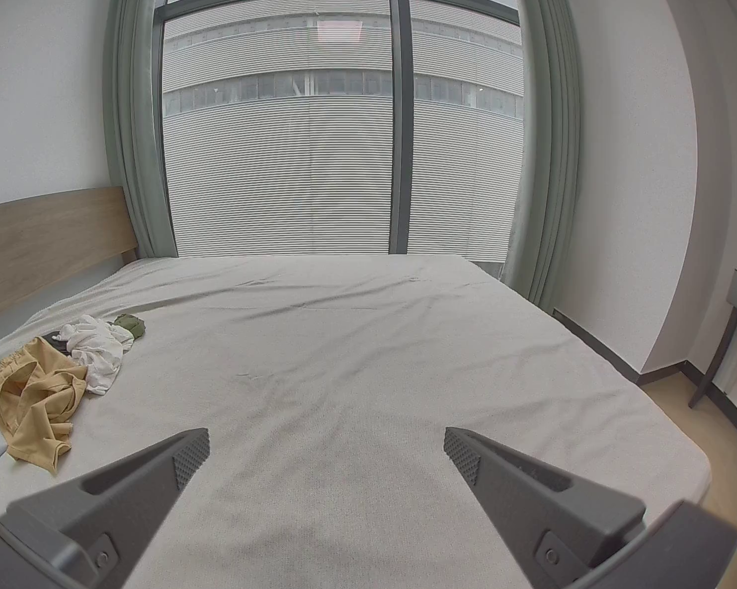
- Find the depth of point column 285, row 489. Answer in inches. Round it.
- 11 inches or so.
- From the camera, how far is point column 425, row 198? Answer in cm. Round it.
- Point column 425, row 198 sits about 142 centimeters away.
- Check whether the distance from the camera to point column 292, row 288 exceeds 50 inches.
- no
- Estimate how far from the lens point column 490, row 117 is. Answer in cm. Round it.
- Its depth is about 127 centimeters.
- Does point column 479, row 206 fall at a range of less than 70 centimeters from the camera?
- no
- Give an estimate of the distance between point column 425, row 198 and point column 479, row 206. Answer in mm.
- approx 343 millimeters
